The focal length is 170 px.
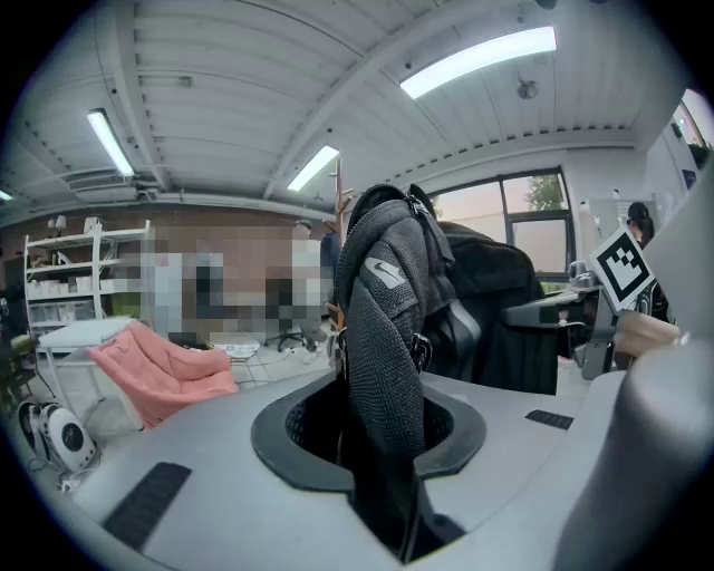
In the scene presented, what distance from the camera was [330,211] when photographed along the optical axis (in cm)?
411.3

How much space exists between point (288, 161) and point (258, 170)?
737 mm

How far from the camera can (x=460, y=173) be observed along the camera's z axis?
2079mm

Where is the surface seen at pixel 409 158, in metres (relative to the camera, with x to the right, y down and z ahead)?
(0.779, -1.977, 2.229)

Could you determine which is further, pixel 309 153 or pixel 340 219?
pixel 309 153

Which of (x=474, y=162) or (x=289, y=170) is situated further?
(x=289, y=170)

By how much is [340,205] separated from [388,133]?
1.843m

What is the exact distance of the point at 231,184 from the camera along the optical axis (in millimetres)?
2397

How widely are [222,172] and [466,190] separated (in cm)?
403.8

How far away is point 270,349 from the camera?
227.7 centimetres

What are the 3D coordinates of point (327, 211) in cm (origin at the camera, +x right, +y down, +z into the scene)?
(-83.8, -188.6, 407.7)

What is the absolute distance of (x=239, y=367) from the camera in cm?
170.1

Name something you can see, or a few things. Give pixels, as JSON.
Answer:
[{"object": "rack", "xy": [338, 205]}, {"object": "padded mesh shoulder strap", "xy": [384, 367]}]

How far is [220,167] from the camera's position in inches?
73.78

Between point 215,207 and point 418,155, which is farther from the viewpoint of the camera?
point 215,207

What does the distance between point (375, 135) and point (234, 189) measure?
8.967 feet

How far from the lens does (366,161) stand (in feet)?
7.621

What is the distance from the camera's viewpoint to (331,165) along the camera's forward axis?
2.408 metres
